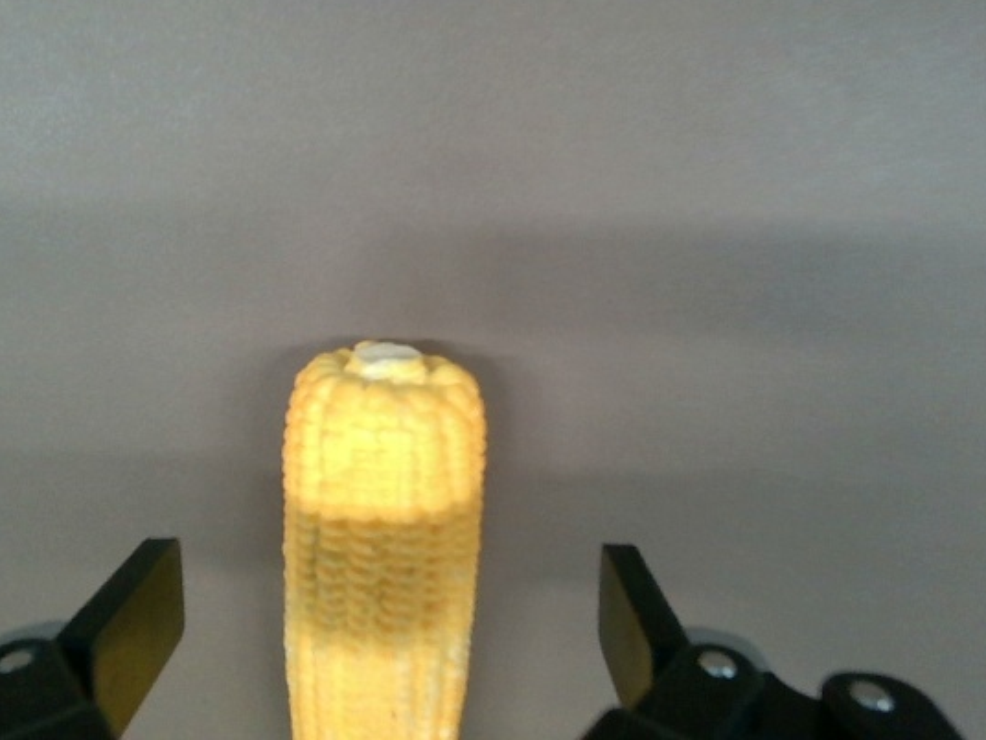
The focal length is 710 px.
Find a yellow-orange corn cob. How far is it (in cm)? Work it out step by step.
Pixel: (385, 435)
Edge pixels: (284, 541), (479, 541)
Size in the image = 479 - 284 = 195 px
Actual size: about 4.8 cm
Depth = focal length * actual size / size in the image = 710 * 4.8 / 195 = 17.5 cm
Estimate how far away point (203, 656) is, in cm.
22.0
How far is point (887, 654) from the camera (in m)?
0.22
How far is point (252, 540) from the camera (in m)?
0.21
